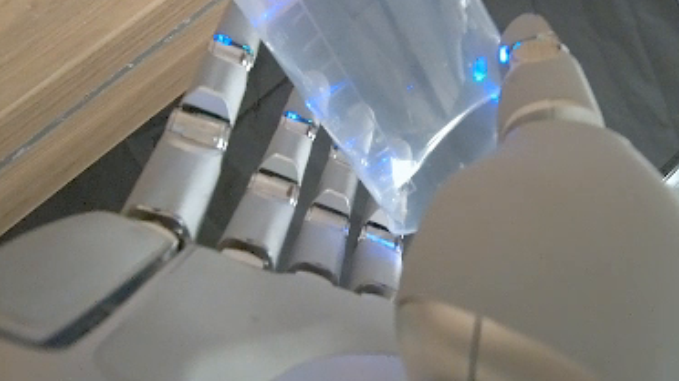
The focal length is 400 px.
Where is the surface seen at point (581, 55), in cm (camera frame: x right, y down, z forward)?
(56.7, -29.3, 87.8)

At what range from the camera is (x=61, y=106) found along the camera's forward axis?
367mm

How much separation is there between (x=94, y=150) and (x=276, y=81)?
29.6 cm

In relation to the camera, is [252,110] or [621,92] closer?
[252,110]

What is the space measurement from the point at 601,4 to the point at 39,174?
3.520 ft

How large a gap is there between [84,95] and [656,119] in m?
1.18

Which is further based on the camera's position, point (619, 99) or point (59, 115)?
point (619, 99)

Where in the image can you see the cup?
(364, 20)

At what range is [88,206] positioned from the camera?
716 millimetres

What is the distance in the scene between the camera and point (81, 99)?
0.38 metres

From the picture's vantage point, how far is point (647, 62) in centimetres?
90.3

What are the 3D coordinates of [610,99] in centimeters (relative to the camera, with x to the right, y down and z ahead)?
(66.5, -20.7, 91.4)

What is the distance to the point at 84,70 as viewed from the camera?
335mm

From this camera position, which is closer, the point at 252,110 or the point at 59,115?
the point at 59,115

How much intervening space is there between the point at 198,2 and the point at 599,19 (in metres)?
0.91

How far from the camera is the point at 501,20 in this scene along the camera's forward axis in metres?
0.82

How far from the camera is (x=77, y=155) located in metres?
0.55

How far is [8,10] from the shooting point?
0.697 feet
